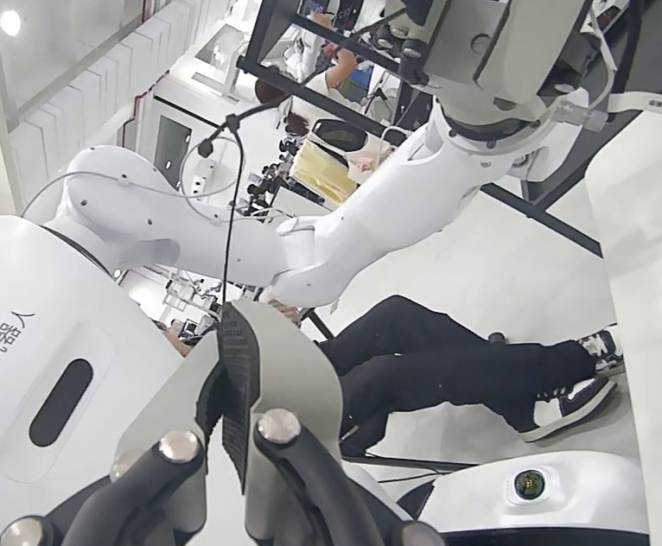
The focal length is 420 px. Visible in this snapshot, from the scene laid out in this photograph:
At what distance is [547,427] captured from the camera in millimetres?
954

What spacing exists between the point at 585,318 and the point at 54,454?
4.168ft

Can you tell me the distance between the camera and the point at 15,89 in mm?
2725

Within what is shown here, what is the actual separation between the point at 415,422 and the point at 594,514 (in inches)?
38.76

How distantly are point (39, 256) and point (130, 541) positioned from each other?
31.2cm

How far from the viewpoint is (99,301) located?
299 mm

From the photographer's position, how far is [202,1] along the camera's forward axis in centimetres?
432.7

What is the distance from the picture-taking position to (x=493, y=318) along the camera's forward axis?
5.138 ft

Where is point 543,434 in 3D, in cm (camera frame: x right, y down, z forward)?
(44.1, 34.3, 95.8)

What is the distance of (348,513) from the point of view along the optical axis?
6.7 centimetres

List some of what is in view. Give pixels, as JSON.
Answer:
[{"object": "zip tie", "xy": [227, 215]}]

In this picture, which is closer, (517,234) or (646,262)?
(646,262)

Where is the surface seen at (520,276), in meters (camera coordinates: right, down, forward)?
(0.619, 0.020, 1.548)

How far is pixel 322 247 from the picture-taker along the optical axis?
490mm

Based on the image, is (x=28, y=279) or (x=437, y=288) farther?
(x=437, y=288)

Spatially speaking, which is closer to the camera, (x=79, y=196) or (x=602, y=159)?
(x=79, y=196)

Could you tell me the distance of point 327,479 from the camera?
0.073m

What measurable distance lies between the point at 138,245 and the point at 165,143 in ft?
16.162
